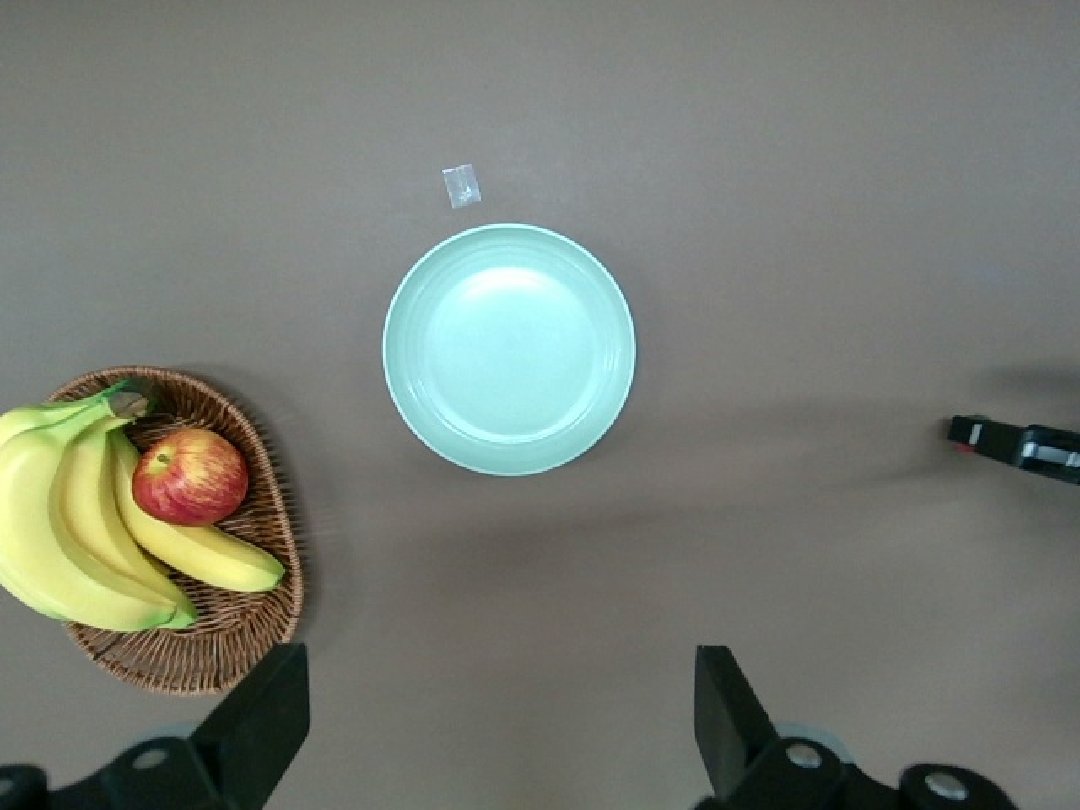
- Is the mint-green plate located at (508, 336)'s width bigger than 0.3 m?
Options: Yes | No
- No
